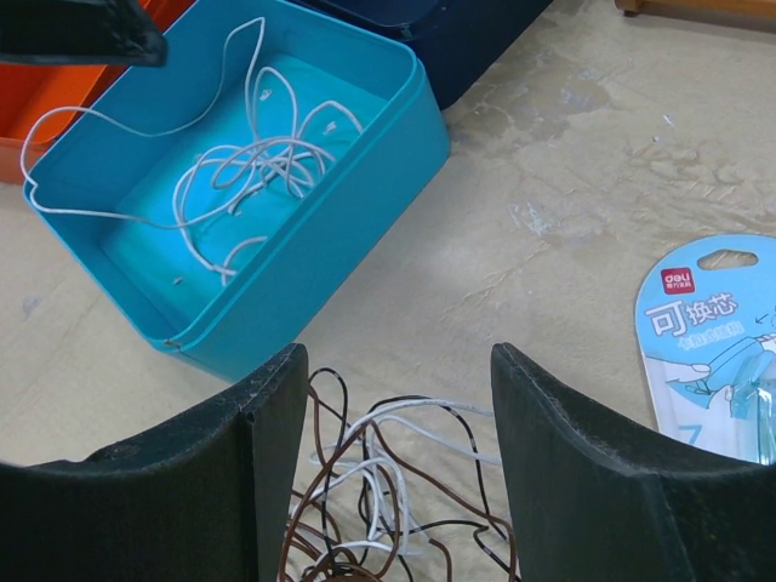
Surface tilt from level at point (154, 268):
1°
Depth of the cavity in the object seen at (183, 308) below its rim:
6cm
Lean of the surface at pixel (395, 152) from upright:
1°
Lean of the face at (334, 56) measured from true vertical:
4°
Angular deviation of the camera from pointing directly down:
32°
